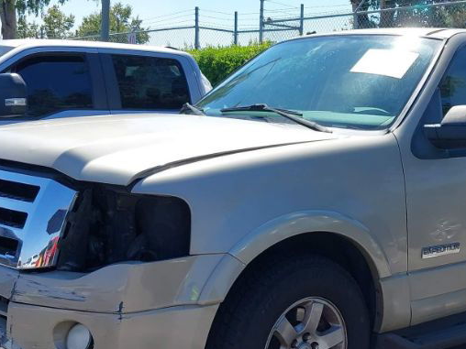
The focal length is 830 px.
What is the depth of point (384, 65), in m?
4.457
